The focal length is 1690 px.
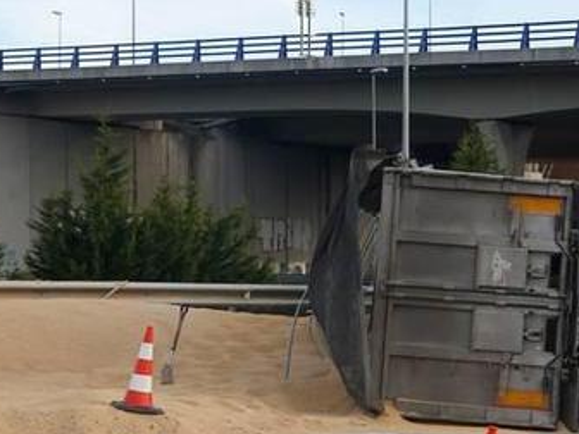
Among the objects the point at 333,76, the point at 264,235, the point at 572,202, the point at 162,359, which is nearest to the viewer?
the point at 572,202

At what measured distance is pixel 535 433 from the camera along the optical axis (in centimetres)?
1751

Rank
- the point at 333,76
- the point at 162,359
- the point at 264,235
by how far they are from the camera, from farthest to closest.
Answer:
the point at 264,235
the point at 333,76
the point at 162,359

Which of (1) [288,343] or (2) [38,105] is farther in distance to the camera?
(2) [38,105]

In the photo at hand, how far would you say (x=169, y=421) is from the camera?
1556 centimetres

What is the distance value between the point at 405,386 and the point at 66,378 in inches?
165

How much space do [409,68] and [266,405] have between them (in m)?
38.6

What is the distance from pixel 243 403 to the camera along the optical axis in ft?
59.2

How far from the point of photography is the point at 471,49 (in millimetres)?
54995

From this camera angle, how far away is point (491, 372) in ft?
57.2

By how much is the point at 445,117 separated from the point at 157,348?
37.1 metres

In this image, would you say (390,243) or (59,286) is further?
(59,286)

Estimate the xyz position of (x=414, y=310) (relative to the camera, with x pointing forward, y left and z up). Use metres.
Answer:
(17.51, -1.29, -0.97)

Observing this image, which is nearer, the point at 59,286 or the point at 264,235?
the point at 59,286

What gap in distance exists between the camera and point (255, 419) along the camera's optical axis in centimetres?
1700

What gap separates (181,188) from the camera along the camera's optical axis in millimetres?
48832

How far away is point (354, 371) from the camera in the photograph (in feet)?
58.0

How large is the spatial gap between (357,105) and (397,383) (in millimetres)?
41533

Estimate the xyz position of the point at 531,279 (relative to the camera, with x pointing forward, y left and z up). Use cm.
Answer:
(1730, -249, -64)

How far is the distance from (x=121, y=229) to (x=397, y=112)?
23493 millimetres

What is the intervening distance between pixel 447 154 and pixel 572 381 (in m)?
59.6

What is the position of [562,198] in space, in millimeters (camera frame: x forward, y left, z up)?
(17333, -2814, 191)

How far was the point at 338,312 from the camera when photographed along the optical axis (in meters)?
18.2
